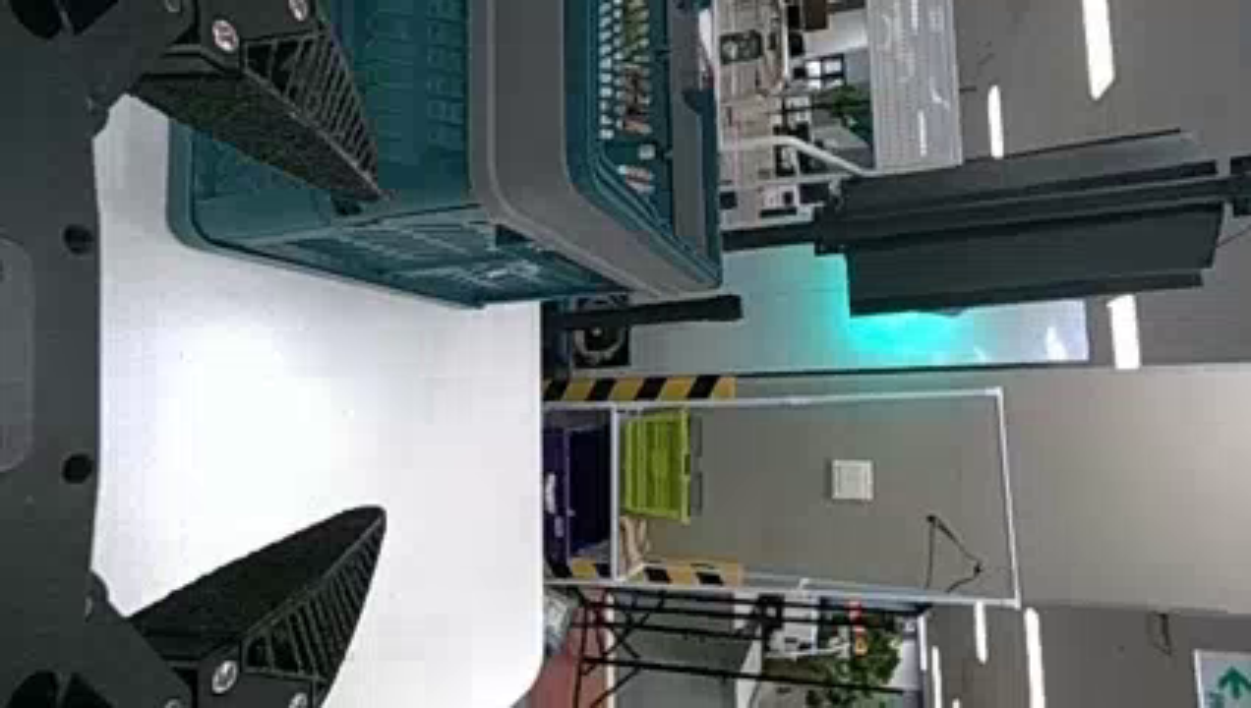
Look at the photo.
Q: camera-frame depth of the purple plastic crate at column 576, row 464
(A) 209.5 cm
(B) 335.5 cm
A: (A) 209.5 cm
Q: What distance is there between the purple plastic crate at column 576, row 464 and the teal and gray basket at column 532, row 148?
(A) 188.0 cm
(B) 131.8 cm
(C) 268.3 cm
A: (A) 188.0 cm
